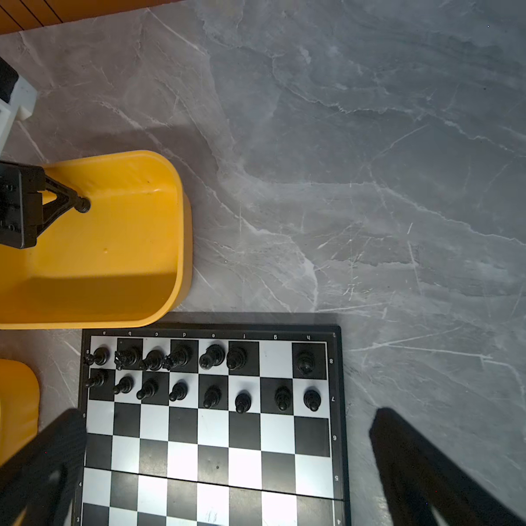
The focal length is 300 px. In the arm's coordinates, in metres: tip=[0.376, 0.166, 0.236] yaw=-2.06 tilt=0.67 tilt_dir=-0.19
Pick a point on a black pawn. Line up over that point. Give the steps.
Black pawn: pixel (311, 395)
Where the gripper would land: (272, 343)
Gap right in the image ~ 0.036 m
Gap up in the image ~ -0.043 m
Image right, in the arm's axes = (cos(yaw), sin(yaw)) = (cos(-2.06), sin(-2.06)) = (-0.470, -0.883)
Image up, in the arm's axes = (-sin(yaw), cos(yaw)) = (0.883, -0.470)
Move = gap right * image right + gap up * image up = 0.036 * (-0.470, -0.883) + (-0.043) * (0.883, -0.470) = (-0.055, -0.012) m
Goal = tip + move = (0.376, 0.166) + (-0.055, -0.012) = (0.321, 0.154) m
Distance to move = sqrt((-0.055)**2 + (-0.012)**2) = 0.056 m
Lined up already (within 0.02 m)? 0.056 >= 0.02, so no
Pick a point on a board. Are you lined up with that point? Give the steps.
Board: pixel (183, 463)
Where the gripper would land: (272, 343)
Gap right in the image ~ -0.092 m
Gap up in the image ~ -0.110 m
Image right, in the arm's axes = (cos(yaw), sin(yaw)) = (cos(-2.06), sin(-2.06)) = (-0.470, -0.883)
Image up, in the arm's axes = (-sin(yaw), cos(yaw)) = (0.883, -0.470)
Move = gap right * image right + gap up * image up = -0.092 * (-0.470, -0.883) + (-0.110) * (0.883, -0.470) = (-0.054, 0.133) m
Goal = tip + move = (0.376, 0.166) + (-0.054, 0.133) = (0.322, 0.299) m
Distance to move = sqrt((-0.054)**2 + 0.133**2) = 0.144 m
Lined up (within 0.02 m)? 0.144 >= 0.02, so no
